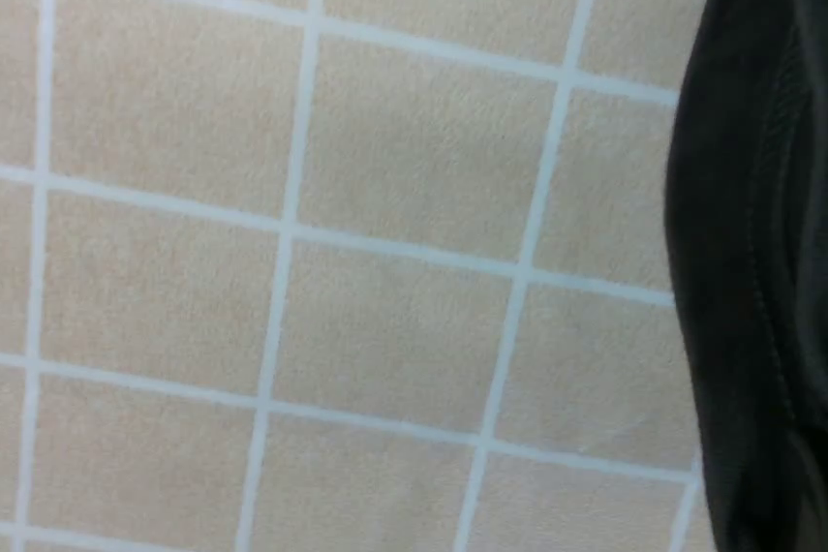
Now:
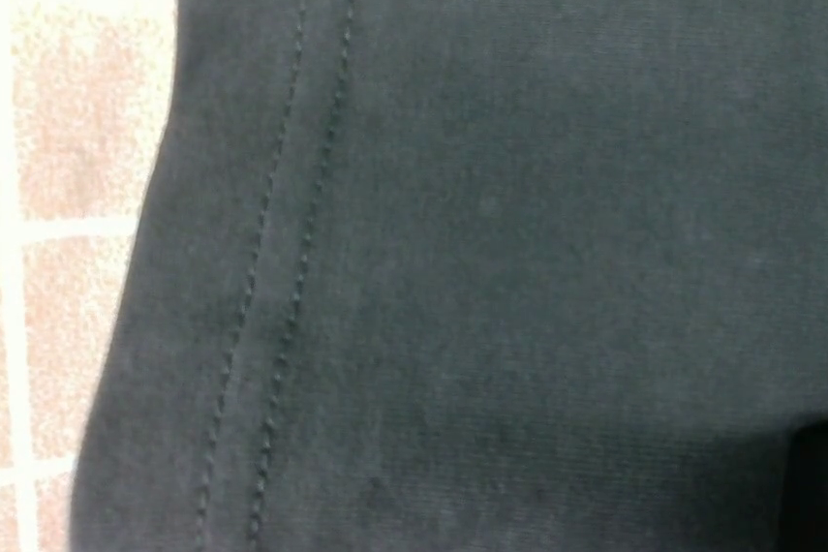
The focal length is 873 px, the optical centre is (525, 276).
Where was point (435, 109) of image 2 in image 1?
out of view
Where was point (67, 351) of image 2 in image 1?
out of view
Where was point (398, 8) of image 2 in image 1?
out of view
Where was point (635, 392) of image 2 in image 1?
out of view
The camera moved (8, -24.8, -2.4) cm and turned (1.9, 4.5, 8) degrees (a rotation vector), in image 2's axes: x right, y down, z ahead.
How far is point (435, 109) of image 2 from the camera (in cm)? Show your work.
Match in image 1: out of view, so can't triangulate
Depth by eye ≈ 10.6 cm
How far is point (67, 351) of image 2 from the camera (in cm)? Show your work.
Match in image 1: out of view, so can't triangulate
Depth by eye ≈ 13.5 cm
